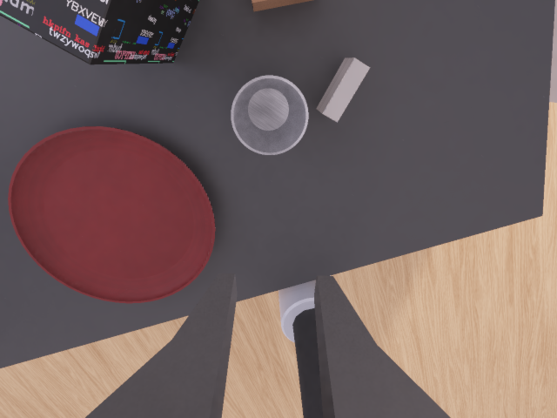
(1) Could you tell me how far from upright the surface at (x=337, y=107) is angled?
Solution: 90 degrees.
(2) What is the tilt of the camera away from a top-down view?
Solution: 25 degrees.
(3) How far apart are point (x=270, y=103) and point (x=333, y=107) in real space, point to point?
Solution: 7.0 centimeters.
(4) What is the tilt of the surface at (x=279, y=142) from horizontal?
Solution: 78 degrees.
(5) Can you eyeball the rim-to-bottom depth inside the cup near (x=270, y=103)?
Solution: 4.9 centimeters.
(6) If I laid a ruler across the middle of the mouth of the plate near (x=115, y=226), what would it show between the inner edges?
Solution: 22.1 centimeters.
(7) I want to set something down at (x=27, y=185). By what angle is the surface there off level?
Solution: 26 degrees.
